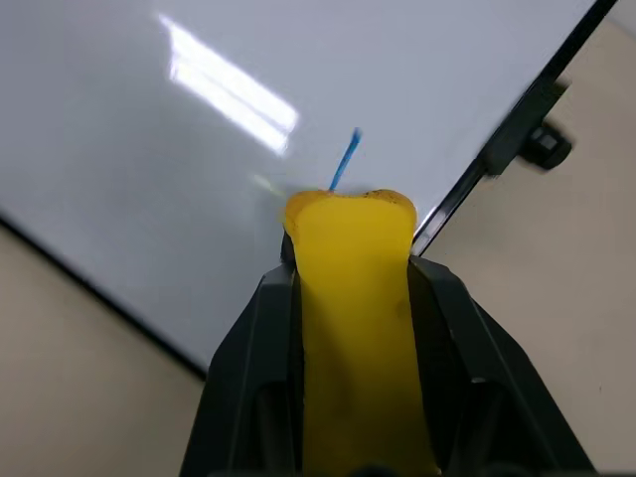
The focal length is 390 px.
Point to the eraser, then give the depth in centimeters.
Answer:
[356,329], 8.6 centimeters

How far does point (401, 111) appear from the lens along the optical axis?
0.127 m

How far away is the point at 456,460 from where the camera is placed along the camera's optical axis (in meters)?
0.067

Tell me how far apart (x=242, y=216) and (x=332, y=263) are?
4.8cm

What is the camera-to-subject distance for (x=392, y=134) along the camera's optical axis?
0.418 ft

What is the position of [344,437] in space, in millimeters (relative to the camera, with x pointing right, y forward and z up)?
(6, 78, -40)

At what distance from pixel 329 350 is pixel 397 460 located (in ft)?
0.081

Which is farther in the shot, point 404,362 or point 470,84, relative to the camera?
point 470,84

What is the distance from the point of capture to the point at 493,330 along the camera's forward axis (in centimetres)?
6.8

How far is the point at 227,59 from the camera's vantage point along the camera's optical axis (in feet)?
0.420

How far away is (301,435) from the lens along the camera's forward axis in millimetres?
67

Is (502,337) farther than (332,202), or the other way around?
(332,202)

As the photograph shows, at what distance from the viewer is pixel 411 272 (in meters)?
0.089

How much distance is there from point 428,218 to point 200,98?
84 millimetres

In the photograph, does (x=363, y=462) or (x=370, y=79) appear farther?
(x=370, y=79)

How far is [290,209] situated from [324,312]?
0.089 feet

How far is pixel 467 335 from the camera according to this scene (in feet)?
0.219

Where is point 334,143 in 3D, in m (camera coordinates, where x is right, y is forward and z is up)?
(0.007, 0.128, 0.031)
